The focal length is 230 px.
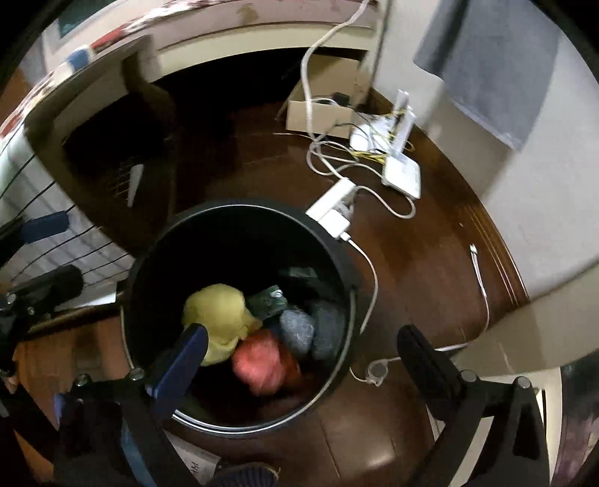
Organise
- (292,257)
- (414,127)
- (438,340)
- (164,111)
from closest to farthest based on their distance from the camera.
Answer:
(292,257), (438,340), (164,111), (414,127)

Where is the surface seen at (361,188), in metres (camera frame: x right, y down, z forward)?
(0.153, -0.179, 0.564)

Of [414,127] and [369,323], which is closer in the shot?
[369,323]

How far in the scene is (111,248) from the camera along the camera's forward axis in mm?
222

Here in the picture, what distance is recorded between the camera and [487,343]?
33.7 centimetres

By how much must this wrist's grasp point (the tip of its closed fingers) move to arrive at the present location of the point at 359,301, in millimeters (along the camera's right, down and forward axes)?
(49, 1, 64)

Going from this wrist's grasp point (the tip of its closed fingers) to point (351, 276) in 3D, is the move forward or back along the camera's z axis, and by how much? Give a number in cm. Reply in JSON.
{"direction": "forward", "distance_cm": 7.8}

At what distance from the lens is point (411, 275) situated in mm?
470

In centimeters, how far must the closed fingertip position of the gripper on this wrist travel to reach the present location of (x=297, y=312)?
26.3

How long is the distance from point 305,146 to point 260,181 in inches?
7.61

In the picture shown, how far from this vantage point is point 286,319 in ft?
1.253

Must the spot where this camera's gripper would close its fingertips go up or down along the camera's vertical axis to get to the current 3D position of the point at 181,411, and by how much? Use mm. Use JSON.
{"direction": "down", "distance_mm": 99}

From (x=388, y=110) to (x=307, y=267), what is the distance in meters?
0.762

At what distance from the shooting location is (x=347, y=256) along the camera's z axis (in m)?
0.218

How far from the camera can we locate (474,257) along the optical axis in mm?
487

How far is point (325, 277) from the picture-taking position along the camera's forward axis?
256 mm

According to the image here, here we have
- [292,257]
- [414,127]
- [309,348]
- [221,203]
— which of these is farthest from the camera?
[414,127]

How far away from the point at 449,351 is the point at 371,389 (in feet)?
0.650

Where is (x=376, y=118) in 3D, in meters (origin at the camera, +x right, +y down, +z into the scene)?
(0.263, -0.491, 0.672)

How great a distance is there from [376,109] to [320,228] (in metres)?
0.801

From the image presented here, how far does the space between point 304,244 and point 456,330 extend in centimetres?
42.1

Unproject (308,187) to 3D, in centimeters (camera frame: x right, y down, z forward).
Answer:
(1.7, -17.8, 56.5)

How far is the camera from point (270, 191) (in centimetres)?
55.7

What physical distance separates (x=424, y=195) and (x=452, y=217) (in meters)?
0.105

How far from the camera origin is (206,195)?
21.52 inches

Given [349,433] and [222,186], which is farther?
[222,186]

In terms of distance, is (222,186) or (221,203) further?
(222,186)
